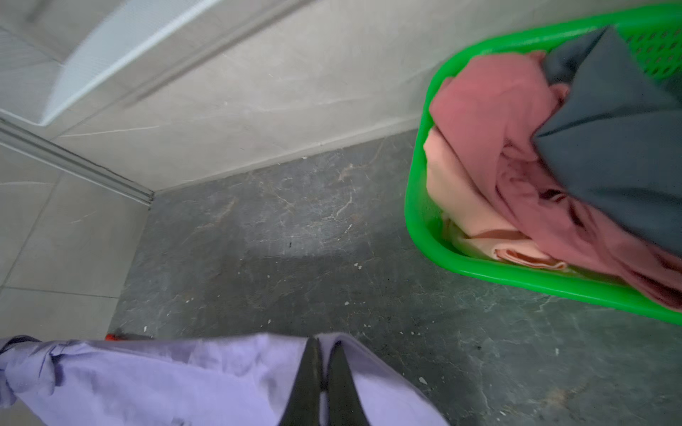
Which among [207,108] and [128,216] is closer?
[207,108]

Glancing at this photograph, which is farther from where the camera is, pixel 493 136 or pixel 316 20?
pixel 316 20

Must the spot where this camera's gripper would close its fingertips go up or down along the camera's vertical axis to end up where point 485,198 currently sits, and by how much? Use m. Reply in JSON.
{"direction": "up", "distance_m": 0.063}

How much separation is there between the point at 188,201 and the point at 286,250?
0.35 metres

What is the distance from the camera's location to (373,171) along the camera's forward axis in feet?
1.32

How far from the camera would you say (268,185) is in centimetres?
50.1

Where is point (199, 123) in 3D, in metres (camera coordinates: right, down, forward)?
(-0.246, -0.164, 0.466)

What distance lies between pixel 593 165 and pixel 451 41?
21.3cm

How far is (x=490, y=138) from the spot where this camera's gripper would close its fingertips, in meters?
0.22

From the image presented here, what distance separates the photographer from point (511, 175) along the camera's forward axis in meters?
0.22

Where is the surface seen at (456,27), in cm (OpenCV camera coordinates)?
(16.0, -21.2, 29.2)

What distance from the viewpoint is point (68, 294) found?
581 millimetres

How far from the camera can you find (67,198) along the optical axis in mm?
594

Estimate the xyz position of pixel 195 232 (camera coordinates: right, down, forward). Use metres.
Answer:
(-0.301, 0.042, 0.554)

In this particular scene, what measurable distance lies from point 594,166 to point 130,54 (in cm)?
40.4

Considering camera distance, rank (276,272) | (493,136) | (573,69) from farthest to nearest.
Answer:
1. (276,272)
2. (573,69)
3. (493,136)

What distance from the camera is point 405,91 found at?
375mm

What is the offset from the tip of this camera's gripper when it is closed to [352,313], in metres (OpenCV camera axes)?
(0.037, 0.082, 0.243)

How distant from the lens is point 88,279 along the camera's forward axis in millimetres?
617

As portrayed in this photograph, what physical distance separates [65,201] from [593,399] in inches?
38.64

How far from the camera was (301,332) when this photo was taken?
35.8 cm

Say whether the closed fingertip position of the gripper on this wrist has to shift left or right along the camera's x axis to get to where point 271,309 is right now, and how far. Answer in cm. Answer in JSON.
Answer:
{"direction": "left", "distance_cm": 9.0}

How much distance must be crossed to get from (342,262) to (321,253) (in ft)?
0.13

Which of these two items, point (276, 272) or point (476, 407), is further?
point (276, 272)

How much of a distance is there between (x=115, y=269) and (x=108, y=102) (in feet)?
1.49

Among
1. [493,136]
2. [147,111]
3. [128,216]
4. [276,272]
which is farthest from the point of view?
[128,216]

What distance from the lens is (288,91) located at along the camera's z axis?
0.39m
